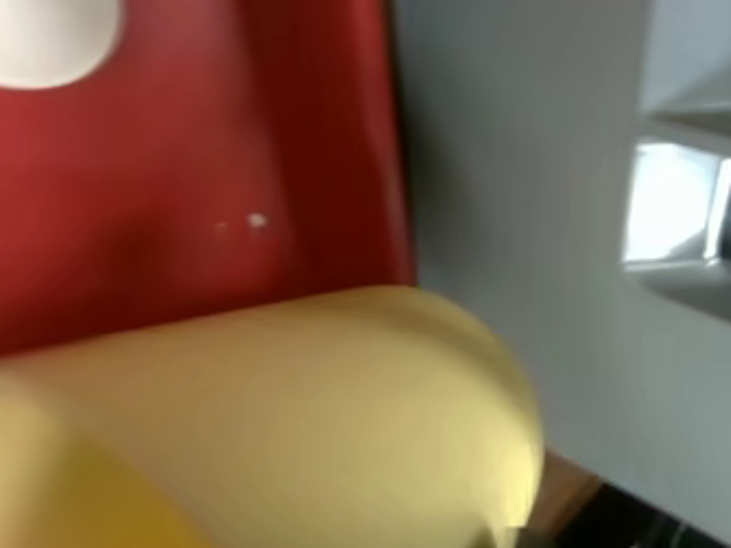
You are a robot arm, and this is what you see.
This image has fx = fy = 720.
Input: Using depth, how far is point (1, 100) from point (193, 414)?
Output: 0.051 m
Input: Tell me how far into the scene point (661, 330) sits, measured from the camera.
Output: 0.126 m
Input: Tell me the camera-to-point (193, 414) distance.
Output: 0.072 m
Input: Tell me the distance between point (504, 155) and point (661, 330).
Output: 0.044 m
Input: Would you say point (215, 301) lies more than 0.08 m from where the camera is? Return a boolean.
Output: true
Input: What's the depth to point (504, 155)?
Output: 0.137 m
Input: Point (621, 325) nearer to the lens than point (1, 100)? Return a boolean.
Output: false
